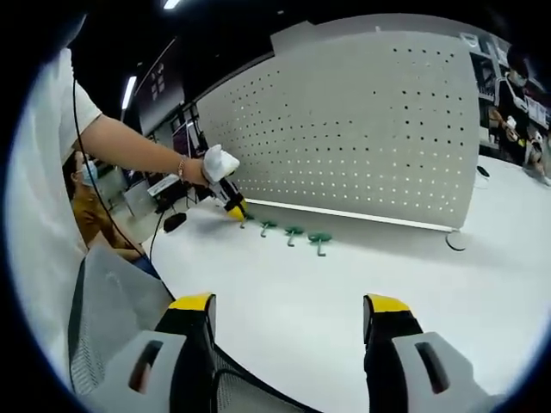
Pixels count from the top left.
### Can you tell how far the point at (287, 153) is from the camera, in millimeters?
About 400 millimeters.

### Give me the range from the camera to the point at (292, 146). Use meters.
About 0.384 meters.

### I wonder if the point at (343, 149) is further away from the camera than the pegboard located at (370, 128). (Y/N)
Y.

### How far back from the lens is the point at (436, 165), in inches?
About 9.0 inches.

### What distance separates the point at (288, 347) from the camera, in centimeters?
About 18.3 centimeters.

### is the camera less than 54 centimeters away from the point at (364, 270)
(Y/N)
Y.

